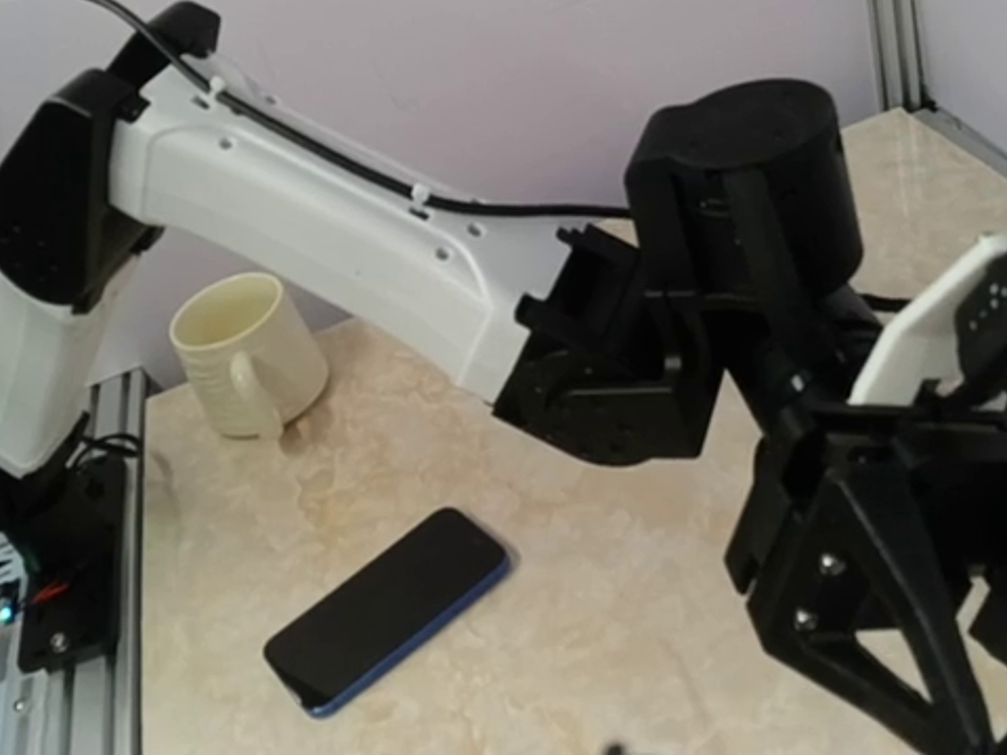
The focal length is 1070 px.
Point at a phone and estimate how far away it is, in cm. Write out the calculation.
Position in the image: (387, 609)
Endpoints: (286, 687), (487, 532)
Span in the image = √((487 - 286)² + (687 - 532)²) = 254 px
Physical span ≈ 14.7 cm
Distance from the camera = focal length · physical span / span in the image = 1070 · 14.7 / 254 = 61.9 cm
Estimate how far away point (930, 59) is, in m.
0.931
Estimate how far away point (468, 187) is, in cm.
90.9
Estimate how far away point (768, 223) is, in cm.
31.9
